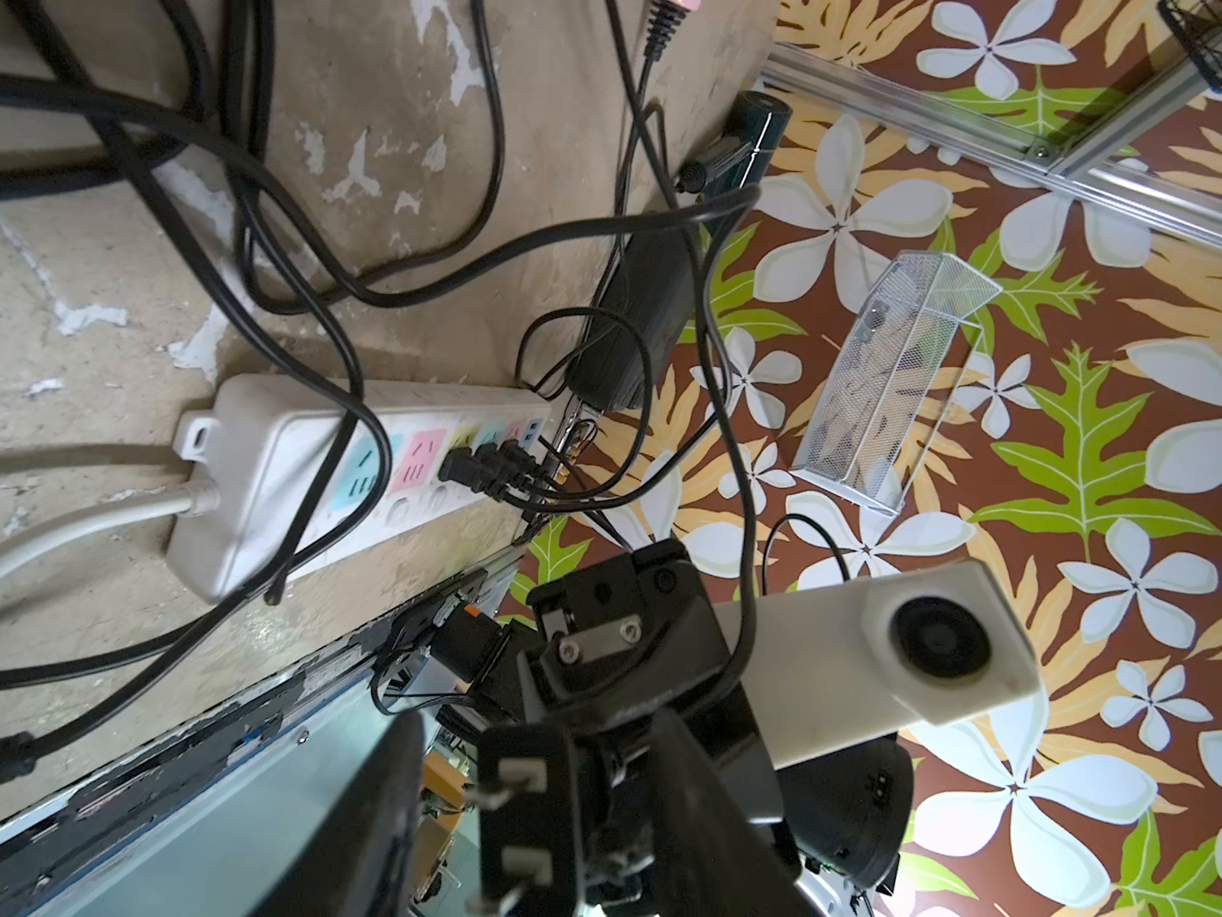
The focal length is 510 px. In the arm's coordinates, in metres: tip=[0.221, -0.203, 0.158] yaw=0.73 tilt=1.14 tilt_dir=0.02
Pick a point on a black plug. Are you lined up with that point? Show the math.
Black plug: pixel (520, 809)
Spot straight below the gripper: (544, 740)
Offset right in the picture ~ -0.011 m
Offset up in the picture ~ 0.002 m
Picture right, in the arm's axes = (cos(yaw), sin(yaw)) = (cos(0.73), sin(0.73)) = (0.745, 0.667)
Picture up, in the arm's axes = (-sin(yaw), cos(yaw)) = (-0.667, 0.745)
Move = offset right * picture right + offset up * picture up = -0.011 * (0.745, 0.667) + 0.002 * (-0.667, 0.745) = (-0.010, -0.006) m
Target = tip + move = (0.221, -0.203) + (-0.010, -0.006) = (0.211, -0.209) m
Distance to move = sqrt((-0.010)**2 + (-0.006)**2) = 0.012 m
Lined up (within 0.02 m)? 0.012 < 0.02, so yes
